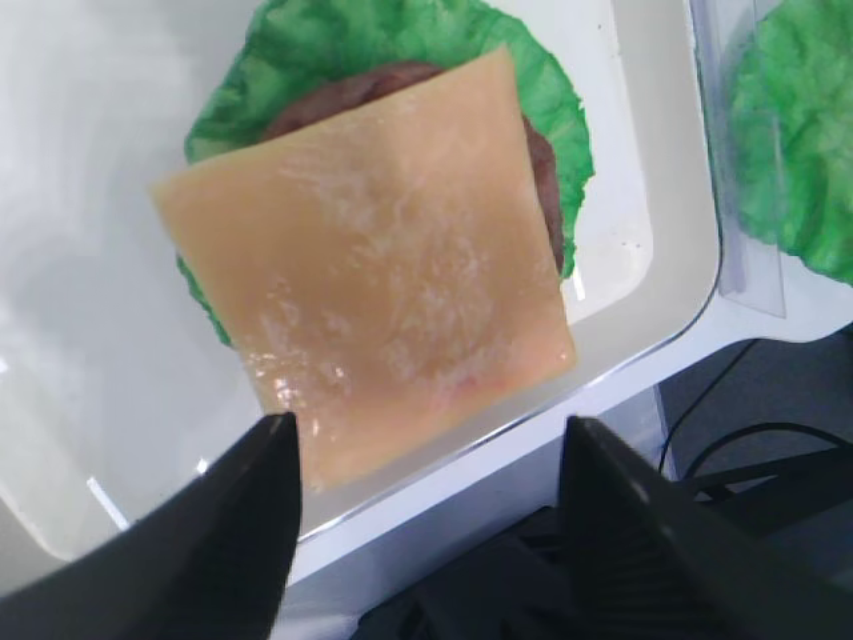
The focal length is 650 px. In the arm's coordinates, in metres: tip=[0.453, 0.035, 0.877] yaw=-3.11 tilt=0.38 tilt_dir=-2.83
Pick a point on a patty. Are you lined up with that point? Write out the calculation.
Patty: at (339, 96)
Where the gripper would land: (367, 360)
Offset right in the image ≈ -0.002 m
Offset up in the image ≈ 0.062 m
Image right, in the arm's axes = (cos(yaw), sin(yaw)) = (cos(-3.11), sin(-3.11)) = (-1.000, -0.032)
Image up, in the arm's axes = (-sin(yaw), cos(yaw)) = (0.032, -1.000)
Move = offset right × image right + offset up × image up = -0.002 × (-1.000, -0.032) + 0.062 × (0.032, -1.000) = (0.004, -0.062) m
New position = tip + move = (0.453, 0.035) + (0.004, -0.062) = (0.457, -0.027) m
Distance to move = √(0.004² + (-0.062)²) = 0.062 m
Lined up (within 0.02 m)? 0.062 ≥ 0.02, so no
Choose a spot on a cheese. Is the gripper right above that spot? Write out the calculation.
Cheese: at (365, 250)
Where the gripper would land: (367, 360)
Offset right in the image ≈ 0.000 m
Offset up in the image ≈ 0.028 m
Image right, in the arm's axes = (cos(yaw), sin(yaw)) = (cos(-3.11), sin(-3.11)) = (-1.000, -0.032)
Image up, in the arm's axes = (-sin(yaw), cos(yaw)) = (0.032, -1.000)
Move = offset right × image right + offset up × image up = 0.000 × (-1.000, -0.032) + 0.028 × (0.032, -1.000) = (0.001, -0.028) m
New position = tip + move = (0.453, 0.035) + (0.001, -0.028) = (0.454, 0.007) m
Distance to move = √(0.001² + (-0.028)²) = 0.028 m
Lined up (within 0.02 m)? 0.028 ≥ 0.02, so no
